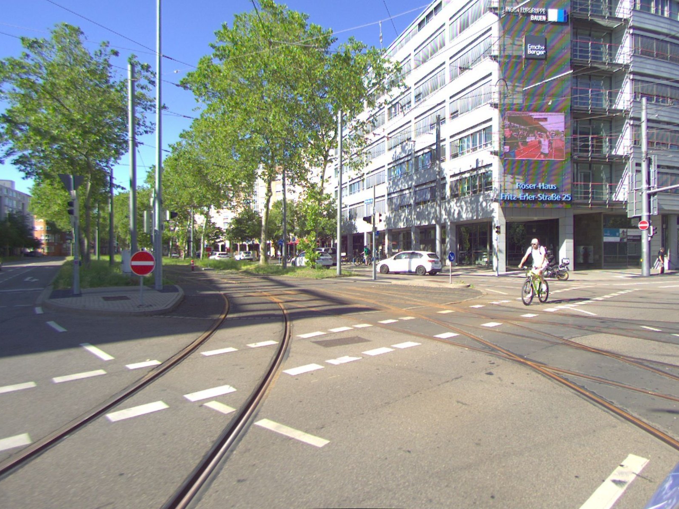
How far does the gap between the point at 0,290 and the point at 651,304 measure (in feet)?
74.2

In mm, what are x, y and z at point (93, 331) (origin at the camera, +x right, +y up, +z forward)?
(-4673, -1404, 8262)

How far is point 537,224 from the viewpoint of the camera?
3871 cm

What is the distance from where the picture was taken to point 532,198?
100 ft

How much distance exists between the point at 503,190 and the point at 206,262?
92.7ft

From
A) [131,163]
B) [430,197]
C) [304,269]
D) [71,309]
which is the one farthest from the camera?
[430,197]

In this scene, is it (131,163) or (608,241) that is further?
(608,241)

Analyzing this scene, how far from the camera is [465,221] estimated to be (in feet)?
121

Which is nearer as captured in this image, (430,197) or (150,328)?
(150,328)

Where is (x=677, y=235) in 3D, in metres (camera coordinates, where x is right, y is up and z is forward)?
(26.47, 1.45, 31.74)

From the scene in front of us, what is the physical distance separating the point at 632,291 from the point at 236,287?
14851mm

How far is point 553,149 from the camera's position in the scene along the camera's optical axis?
94.0ft

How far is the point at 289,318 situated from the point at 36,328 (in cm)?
493

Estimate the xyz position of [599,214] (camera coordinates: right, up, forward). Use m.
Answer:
(20.54, 3.05, 32.41)

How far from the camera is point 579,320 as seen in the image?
8928mm

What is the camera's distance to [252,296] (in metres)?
13.7

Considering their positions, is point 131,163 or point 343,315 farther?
point 131,163

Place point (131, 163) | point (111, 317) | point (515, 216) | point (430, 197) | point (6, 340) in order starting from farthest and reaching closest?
point (430, 197) > point (515, 216) > point (131, 163) > point (111, 317) > point (6, 340)

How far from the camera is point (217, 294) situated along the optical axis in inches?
577

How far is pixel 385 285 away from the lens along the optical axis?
1793 centimetres

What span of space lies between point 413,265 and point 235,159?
16.9m

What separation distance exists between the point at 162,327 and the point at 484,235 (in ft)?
102

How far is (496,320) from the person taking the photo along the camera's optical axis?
8.87 metres
